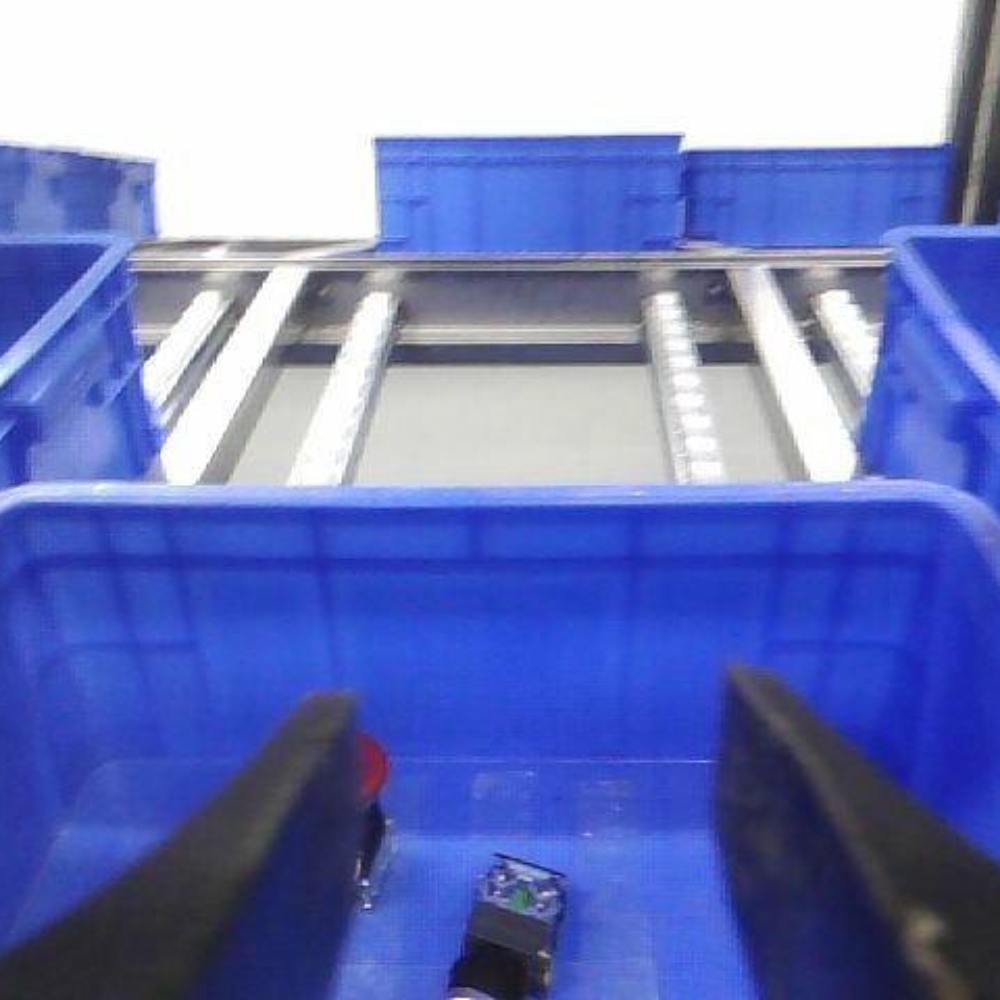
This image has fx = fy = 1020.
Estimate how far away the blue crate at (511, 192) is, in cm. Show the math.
Real size ≈ 37.4 cm
Edges: (380, 196), (678, 193)
Size in pixels = sqrt((678 - 380)^2 + (196 - 193)^2) = 298 px
Distance = focal length * real size / size in pixels = 1020 * 37.4 / 298 = 128.0 cm
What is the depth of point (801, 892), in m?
0.088
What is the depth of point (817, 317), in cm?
97.4
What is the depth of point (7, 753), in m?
0.433
